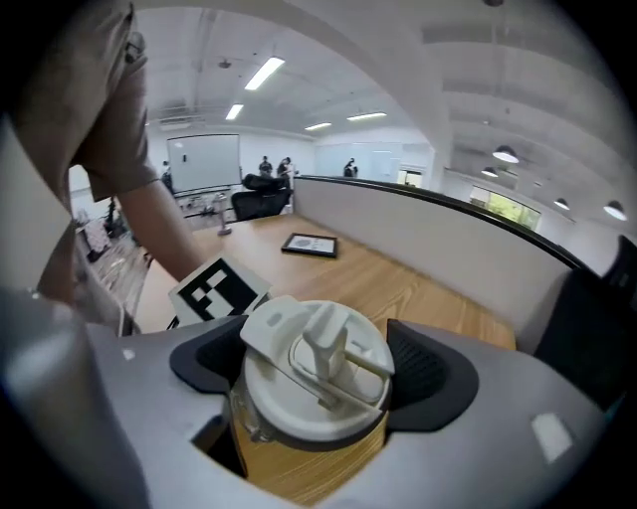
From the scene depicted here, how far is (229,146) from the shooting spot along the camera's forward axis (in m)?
2.01

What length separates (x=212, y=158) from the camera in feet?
6.36

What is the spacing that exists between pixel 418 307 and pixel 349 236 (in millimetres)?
447

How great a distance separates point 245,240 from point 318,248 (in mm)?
323

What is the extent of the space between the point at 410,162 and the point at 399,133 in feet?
3.39

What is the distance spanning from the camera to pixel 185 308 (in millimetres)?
100

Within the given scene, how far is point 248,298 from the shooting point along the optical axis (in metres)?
0.14

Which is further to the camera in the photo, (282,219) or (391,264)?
(282,219)

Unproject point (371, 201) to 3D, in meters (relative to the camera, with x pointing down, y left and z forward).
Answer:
(-0.193, -0.223, 0.576)

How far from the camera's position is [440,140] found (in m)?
2.83

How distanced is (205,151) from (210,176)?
1.384 feet

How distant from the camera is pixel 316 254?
544mm

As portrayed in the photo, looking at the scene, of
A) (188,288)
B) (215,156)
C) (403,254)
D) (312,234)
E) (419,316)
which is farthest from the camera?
(215,156)

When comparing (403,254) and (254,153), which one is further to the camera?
(254,153)

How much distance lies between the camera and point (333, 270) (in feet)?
1.54

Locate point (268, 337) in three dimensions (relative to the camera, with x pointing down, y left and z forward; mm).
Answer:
(45, 25, 67)

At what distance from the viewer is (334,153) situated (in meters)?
5.73

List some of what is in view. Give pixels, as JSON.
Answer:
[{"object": "lid", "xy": [317, 370]}]
